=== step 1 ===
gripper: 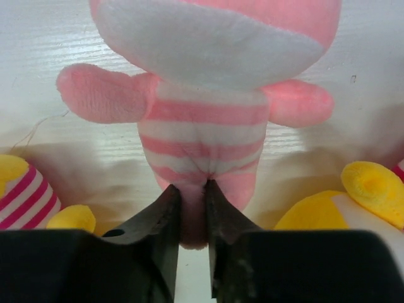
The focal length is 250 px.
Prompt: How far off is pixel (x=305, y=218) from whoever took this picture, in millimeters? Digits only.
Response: 154

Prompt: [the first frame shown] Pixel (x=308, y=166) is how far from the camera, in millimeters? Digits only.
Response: 190

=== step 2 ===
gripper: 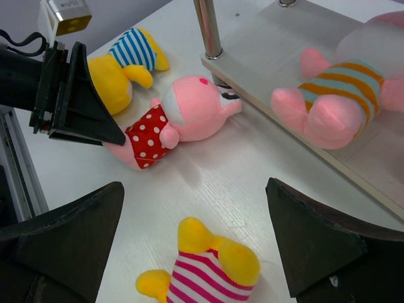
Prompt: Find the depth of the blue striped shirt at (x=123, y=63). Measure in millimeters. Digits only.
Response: 425

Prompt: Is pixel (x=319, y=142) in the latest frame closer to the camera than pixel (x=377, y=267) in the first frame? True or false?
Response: false

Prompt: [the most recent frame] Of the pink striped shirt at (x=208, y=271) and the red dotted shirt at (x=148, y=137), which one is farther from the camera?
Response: red dotted shirt

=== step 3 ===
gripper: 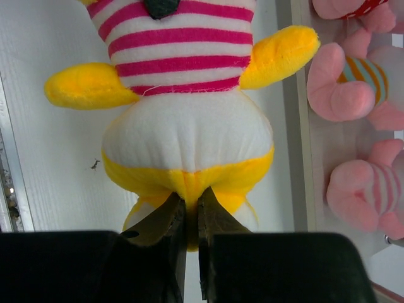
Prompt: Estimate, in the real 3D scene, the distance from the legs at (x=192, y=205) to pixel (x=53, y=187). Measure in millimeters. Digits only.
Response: 220

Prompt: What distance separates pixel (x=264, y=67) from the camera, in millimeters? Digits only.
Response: 129

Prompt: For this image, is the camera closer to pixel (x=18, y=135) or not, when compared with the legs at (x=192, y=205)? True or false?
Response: false

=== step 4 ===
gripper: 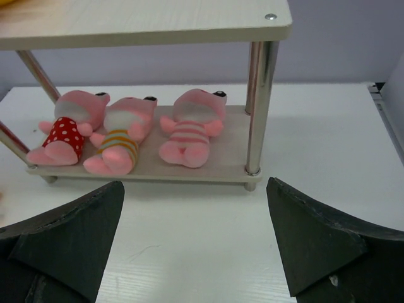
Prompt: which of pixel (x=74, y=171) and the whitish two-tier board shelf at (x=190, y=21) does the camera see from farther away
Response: pixel (x=74, y=171)

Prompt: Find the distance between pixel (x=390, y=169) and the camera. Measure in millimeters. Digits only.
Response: 521

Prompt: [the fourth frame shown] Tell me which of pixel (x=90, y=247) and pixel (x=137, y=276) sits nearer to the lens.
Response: pixel (x=90, y=247)

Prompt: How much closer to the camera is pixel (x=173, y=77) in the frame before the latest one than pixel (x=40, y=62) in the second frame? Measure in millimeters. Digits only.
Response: 149

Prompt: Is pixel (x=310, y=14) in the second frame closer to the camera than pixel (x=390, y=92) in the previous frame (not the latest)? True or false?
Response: false

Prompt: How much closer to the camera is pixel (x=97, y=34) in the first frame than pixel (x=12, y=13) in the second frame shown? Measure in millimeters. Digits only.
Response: 318

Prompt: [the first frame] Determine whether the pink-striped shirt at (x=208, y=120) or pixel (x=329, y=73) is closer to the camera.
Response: pink-striped shirt at (x=208, y=120)

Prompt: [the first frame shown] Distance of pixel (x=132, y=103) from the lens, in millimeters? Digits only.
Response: 105

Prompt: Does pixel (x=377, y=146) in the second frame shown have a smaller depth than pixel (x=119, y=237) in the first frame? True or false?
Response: false

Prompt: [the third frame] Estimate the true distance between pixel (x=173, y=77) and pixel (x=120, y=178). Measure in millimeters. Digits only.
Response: 58

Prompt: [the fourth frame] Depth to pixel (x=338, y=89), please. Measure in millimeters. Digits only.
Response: 681

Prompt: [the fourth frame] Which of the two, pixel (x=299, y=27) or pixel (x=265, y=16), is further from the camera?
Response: pixel (x=299, y=27)

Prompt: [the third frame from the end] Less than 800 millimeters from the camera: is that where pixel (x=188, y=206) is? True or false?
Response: true

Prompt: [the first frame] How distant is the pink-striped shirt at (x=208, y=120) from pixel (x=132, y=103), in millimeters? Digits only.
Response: 34

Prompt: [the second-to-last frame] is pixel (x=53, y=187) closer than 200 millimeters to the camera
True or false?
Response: false

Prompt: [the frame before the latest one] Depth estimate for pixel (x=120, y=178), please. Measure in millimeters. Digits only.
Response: 128

